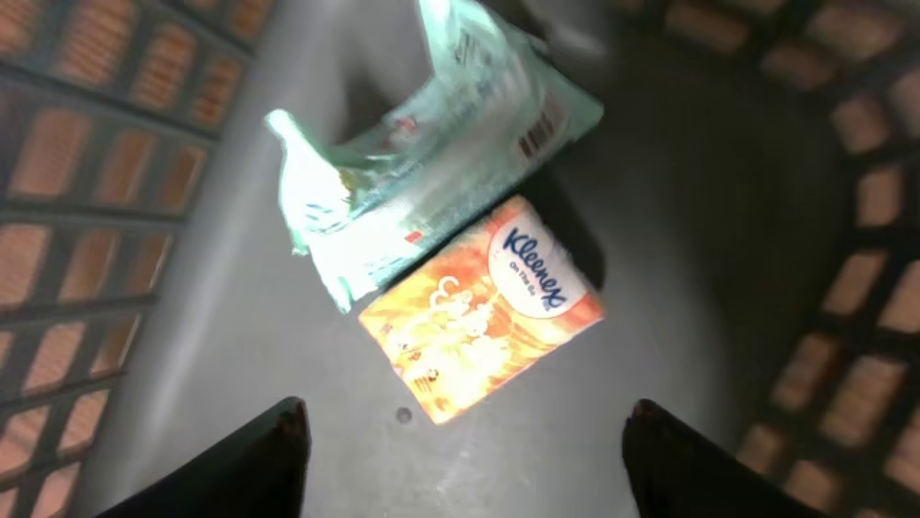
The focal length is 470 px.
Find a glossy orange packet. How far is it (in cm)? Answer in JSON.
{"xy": [496, 301], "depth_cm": 15.5}
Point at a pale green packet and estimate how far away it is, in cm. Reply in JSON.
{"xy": [378, 194], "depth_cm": 14.9}
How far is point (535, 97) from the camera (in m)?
0.149
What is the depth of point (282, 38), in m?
0.184
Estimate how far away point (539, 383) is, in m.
0.184
